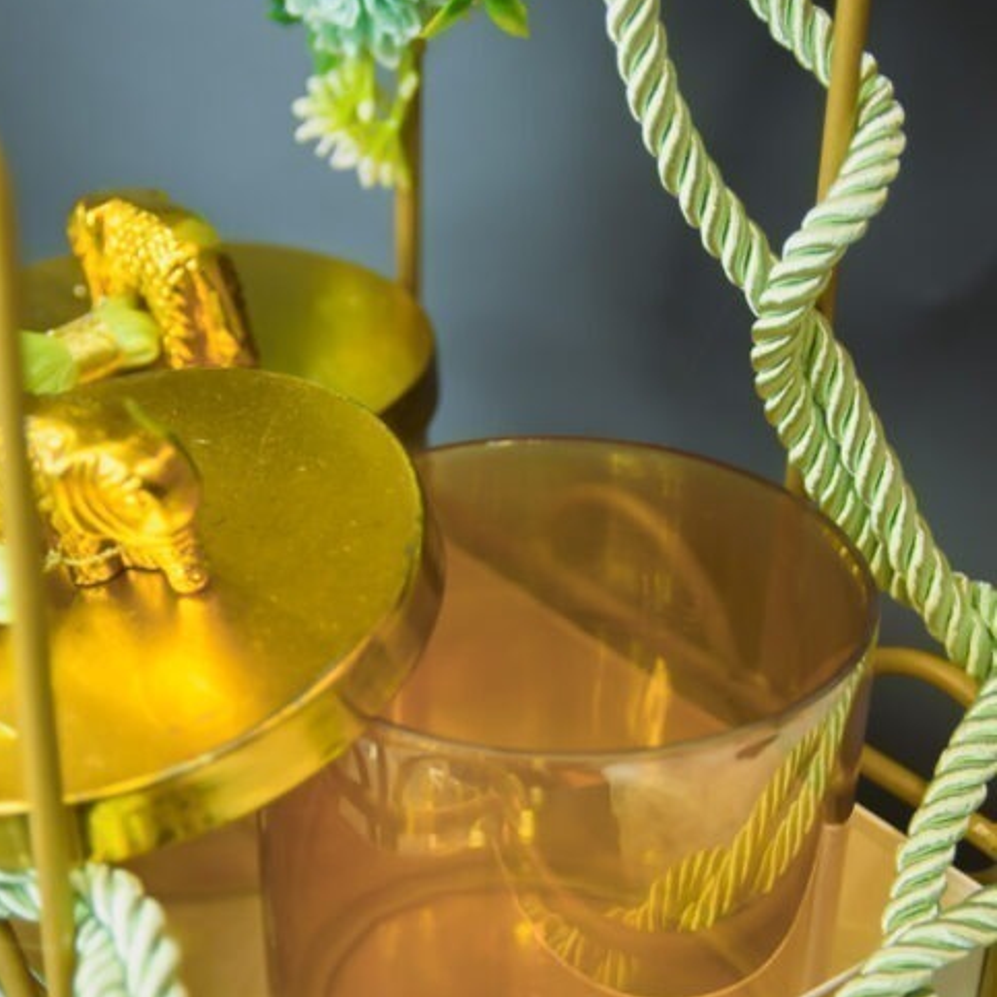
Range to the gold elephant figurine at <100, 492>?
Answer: 51.9 centimetres
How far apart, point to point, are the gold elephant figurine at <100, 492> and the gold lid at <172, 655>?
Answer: 2.9 centimetres
